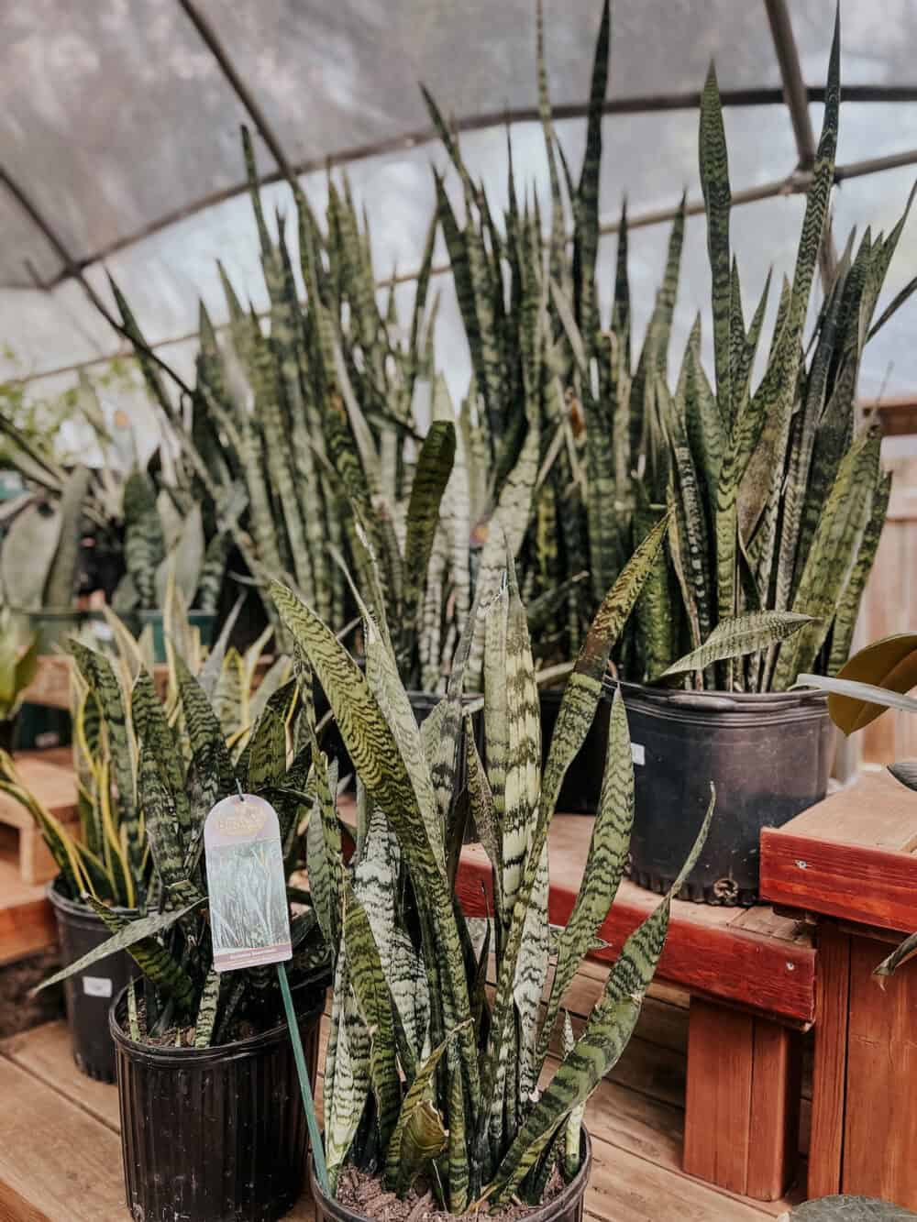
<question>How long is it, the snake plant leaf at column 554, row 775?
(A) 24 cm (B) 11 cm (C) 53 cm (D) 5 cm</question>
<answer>C</answer>
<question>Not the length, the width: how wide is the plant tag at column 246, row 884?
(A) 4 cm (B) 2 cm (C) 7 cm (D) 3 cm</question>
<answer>C</answer>
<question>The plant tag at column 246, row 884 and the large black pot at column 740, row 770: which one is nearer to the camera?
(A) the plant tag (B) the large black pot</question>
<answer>A</answer>
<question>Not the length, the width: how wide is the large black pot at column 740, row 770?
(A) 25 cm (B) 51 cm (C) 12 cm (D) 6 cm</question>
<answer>A</answer>
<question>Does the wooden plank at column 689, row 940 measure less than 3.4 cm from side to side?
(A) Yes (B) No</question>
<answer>B</answer>
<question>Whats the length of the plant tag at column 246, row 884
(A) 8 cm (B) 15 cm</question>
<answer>B</answer>
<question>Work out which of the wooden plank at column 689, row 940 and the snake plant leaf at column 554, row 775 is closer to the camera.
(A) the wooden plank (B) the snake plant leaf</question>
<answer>B</answer>
